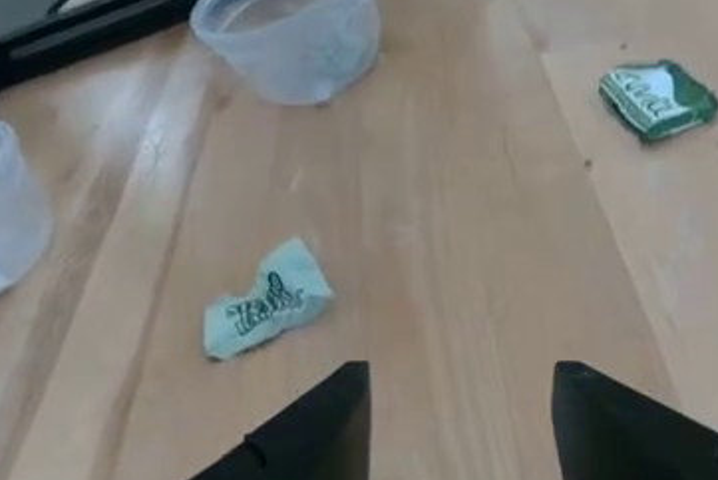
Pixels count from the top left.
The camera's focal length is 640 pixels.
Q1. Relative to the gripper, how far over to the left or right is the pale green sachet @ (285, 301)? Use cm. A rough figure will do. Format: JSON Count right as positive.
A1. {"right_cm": -5}

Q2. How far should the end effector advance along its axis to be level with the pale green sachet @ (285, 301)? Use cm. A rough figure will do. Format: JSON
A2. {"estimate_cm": 13}

